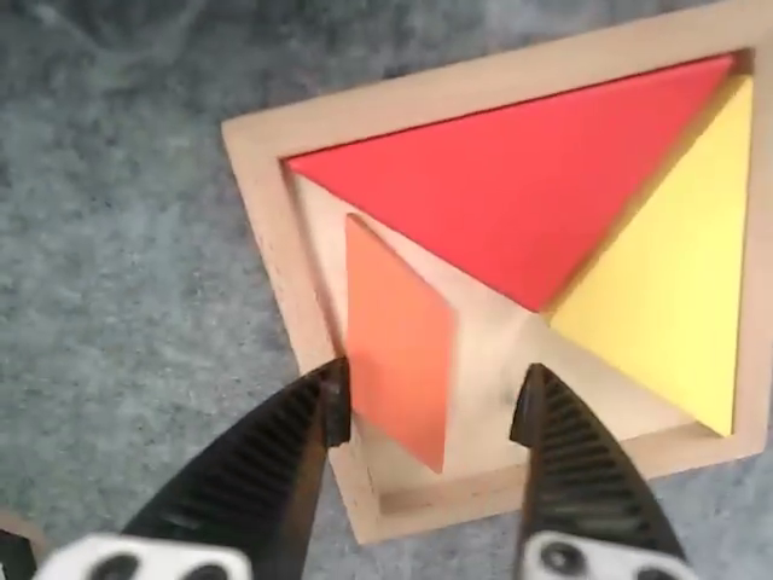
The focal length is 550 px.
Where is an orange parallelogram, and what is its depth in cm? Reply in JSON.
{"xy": [399, 351], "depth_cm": 14.3}
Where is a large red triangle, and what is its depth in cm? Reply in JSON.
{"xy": [519, 193], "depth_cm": 12.8}
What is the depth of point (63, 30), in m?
0.113
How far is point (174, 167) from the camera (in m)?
0.126
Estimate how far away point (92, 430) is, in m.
0.149
